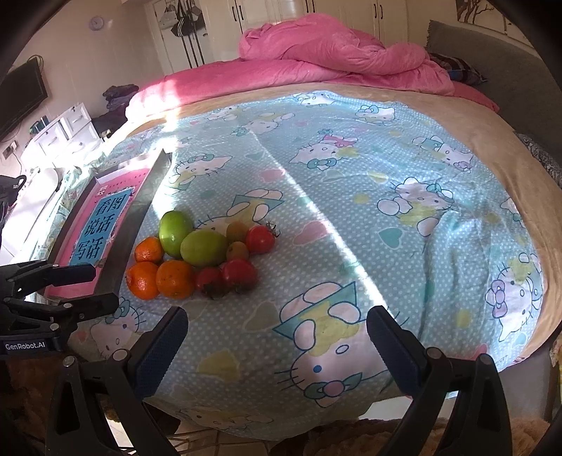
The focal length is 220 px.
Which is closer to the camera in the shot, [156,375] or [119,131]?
[156,375]

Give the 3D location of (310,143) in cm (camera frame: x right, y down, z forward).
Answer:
(5.1, -16.3, 31.5)

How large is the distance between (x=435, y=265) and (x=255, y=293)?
173 millimetres

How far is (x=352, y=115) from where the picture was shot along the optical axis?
14.79 inches

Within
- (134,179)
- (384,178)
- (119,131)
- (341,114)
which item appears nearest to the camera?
(384,178)

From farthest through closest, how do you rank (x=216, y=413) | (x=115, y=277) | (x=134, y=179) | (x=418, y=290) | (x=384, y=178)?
(x=134, y=179), (x=384, y=178), (x=115, y=277), (x=418, y=290), (x=216, y=413)

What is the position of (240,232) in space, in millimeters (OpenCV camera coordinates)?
(-38, -13, 215)

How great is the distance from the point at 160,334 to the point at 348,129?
1.290 ft

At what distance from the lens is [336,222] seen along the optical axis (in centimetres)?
21.1

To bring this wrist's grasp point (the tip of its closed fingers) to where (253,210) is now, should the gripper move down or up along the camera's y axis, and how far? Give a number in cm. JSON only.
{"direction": "up", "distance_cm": 7.7}

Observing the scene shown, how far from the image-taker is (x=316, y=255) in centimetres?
19.1

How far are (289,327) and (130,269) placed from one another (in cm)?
17.1

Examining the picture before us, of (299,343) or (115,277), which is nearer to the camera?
(299,343)

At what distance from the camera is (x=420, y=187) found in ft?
0.793

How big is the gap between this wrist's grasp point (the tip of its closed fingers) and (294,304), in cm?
4.2

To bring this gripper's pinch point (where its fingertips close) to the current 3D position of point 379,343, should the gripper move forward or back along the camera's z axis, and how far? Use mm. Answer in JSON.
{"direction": "back", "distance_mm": 40}

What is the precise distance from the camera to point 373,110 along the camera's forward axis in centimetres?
38.3

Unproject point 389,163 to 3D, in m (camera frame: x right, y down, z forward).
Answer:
(0.161, -0.119, 0.267)

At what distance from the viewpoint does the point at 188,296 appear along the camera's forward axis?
0.630ft

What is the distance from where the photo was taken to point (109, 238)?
0.822 ft

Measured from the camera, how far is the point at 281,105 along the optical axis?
439mm

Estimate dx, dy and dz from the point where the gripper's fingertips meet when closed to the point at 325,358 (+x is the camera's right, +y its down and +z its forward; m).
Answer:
(0.034, 0.048, 0.015)

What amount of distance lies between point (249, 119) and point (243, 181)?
232 mm

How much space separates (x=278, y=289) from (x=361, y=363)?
0.093 m

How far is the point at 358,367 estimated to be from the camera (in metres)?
0.138

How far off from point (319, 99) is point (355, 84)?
289mm

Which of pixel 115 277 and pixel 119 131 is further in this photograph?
pixel 119 131
